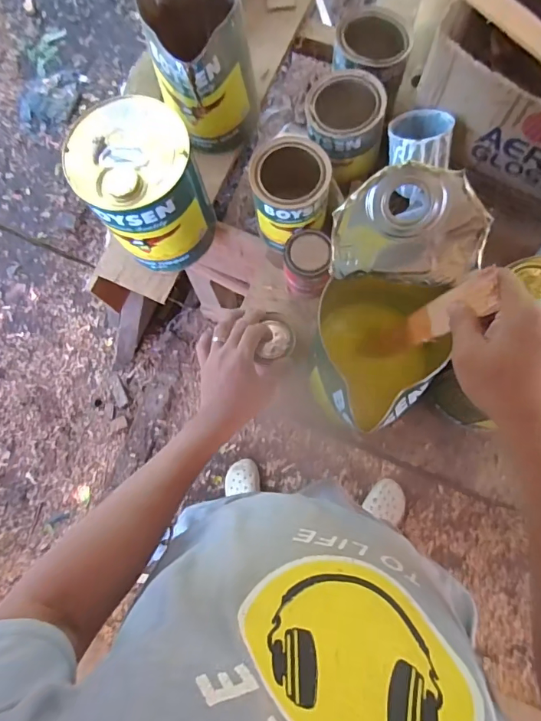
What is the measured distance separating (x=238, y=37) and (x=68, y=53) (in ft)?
4.967

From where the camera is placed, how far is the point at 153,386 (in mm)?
1395

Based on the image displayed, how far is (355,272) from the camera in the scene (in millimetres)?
449

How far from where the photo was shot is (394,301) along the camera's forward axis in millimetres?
578

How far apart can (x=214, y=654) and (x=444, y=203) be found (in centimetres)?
37.9

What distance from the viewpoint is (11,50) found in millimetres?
1708

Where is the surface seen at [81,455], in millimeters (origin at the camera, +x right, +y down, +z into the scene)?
(-634, 318, 1477)

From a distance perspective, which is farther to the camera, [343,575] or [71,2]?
[71,2]

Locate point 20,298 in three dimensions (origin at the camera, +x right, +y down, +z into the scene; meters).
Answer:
(-0.916, -0.229, 1.611)

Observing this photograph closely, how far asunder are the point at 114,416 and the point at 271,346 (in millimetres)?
1082

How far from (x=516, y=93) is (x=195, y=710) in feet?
2.030

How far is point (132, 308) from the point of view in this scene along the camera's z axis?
4.139ft

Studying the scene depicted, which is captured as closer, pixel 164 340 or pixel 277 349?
pixel 277 349

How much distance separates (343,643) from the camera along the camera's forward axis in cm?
25.5

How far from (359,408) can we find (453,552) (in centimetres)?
90.1

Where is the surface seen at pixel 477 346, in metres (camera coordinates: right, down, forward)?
(0.151, -0.010, 0.320)

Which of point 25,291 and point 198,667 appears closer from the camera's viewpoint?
point 198,667

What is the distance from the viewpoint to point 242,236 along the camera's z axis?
778mm

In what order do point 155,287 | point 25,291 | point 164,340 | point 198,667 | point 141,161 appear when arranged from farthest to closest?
point 25,291
point 164,340
point 155,287
point 141,161
point 198,667

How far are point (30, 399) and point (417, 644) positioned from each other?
61.29 inches

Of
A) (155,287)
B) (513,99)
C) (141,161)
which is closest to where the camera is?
(513,99)

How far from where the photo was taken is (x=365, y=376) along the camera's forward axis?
61.4 cm

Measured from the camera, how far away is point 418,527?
1273mm
